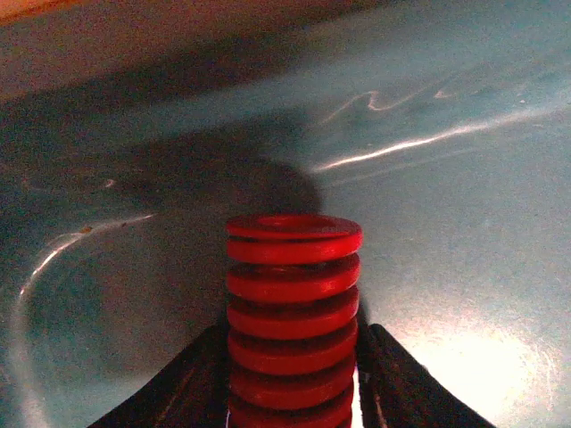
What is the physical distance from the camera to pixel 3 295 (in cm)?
9.1

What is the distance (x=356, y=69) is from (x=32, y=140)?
0.271 feet

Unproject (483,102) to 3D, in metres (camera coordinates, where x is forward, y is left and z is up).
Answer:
(0.088, -0.049, 0.029)

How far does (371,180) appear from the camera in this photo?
89 millimetres

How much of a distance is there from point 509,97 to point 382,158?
0.036 meters

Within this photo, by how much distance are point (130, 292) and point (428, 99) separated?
0.092 meters

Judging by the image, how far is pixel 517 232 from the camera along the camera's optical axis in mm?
92

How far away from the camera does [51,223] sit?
8.9cm

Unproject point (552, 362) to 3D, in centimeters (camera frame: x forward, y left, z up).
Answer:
(9.9, -7.5, -4.1)

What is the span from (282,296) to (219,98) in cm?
5.1

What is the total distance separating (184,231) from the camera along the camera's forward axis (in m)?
0.090

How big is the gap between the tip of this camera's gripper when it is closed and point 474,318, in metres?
0.050

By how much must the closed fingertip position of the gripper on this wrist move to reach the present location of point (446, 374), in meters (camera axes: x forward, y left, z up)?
(0.003, -0.044, -0.011)

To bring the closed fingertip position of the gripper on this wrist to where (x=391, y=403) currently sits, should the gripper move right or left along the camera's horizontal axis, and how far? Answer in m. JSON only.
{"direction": "right", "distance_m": 0.017}

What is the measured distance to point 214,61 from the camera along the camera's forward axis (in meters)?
0.085

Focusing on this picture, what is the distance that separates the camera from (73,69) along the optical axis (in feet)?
0.276

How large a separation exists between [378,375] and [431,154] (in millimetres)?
54

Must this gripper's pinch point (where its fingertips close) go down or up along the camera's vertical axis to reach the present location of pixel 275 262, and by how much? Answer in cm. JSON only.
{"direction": "up", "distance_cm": 2.5}

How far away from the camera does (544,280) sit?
0.094 m

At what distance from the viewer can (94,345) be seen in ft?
0.306

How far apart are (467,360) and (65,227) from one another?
0.115m

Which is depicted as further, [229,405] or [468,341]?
[468,341]

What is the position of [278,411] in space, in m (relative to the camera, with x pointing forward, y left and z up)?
(0.071, 0.003, -0.040)
